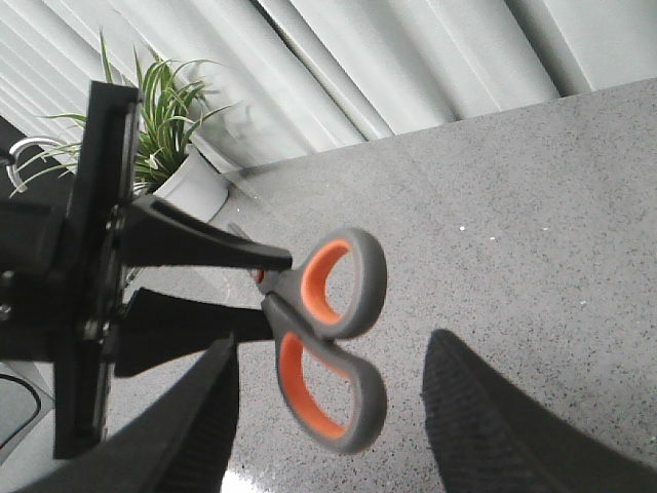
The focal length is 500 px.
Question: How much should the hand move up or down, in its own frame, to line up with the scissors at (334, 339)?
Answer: Down by 2.8 centimeters

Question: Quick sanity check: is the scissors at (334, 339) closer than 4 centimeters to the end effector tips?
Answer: No

